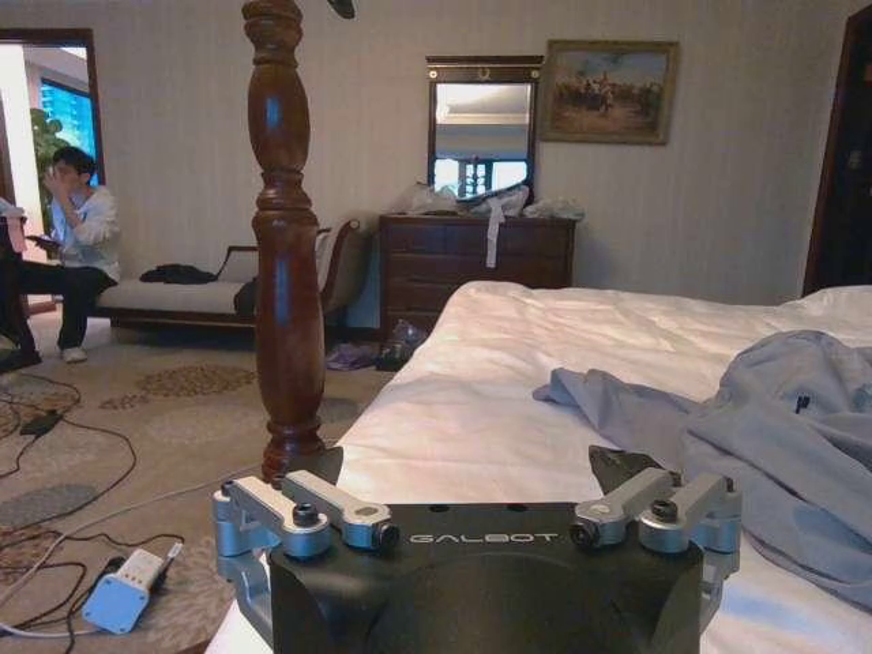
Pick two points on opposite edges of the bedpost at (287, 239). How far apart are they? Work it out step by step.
Physical size: about 7.3 cm
Opposite edges: (257, 241), (313, 239)
Size in the image = sqrt((313 - 257)^2 + (241 - 239)^2) = 56 px
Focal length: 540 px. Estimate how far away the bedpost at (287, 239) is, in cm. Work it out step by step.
Distance = focal length * physical size / size in the image = 540 * 7.3 / 56 = 70.4 cm
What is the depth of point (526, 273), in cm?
320.2
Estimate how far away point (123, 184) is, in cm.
386.8
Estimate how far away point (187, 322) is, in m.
3.221
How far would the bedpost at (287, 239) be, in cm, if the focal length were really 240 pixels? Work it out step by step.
Distance = focal length * physical size / size in the image = 240 * 7.3 / 56 = 31.3 cm
